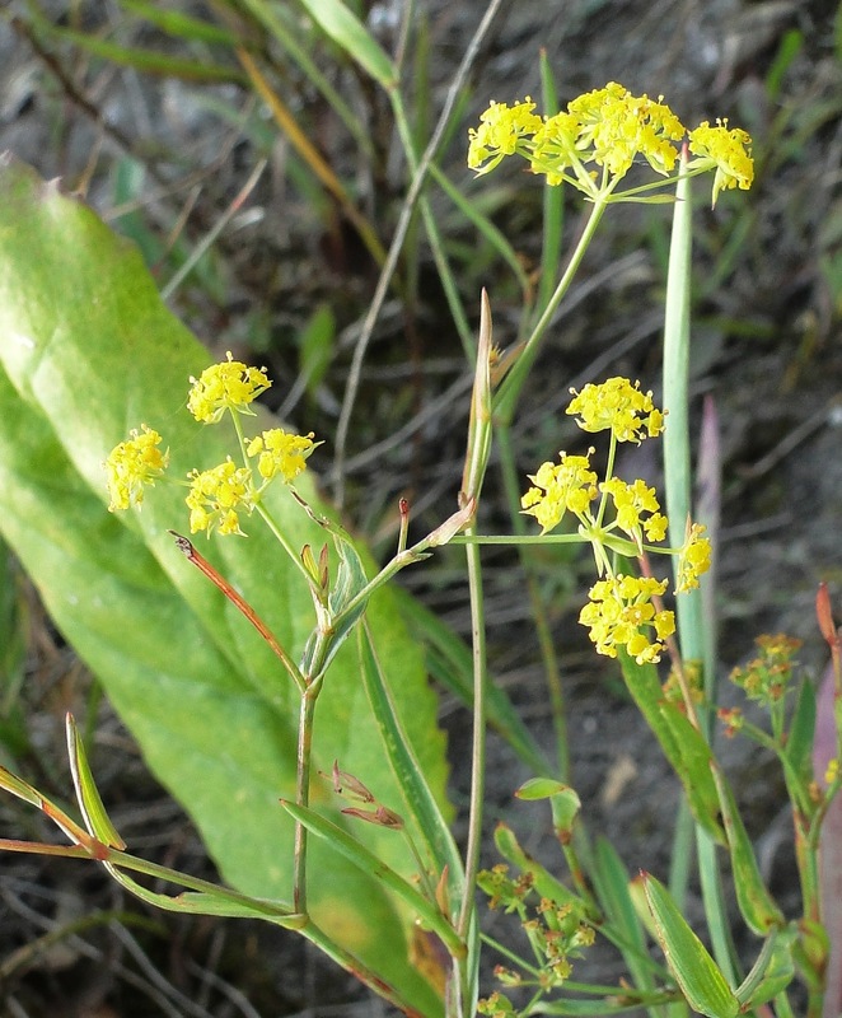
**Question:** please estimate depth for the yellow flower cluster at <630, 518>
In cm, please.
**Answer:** 13.0

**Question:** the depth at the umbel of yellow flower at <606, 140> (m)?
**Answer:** 0.135

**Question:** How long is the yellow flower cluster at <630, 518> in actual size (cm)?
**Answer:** 2.4

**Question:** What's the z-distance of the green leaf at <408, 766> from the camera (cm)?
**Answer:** 15.4

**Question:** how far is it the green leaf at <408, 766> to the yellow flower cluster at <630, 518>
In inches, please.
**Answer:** 1.5

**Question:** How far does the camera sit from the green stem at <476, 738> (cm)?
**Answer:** 13.4

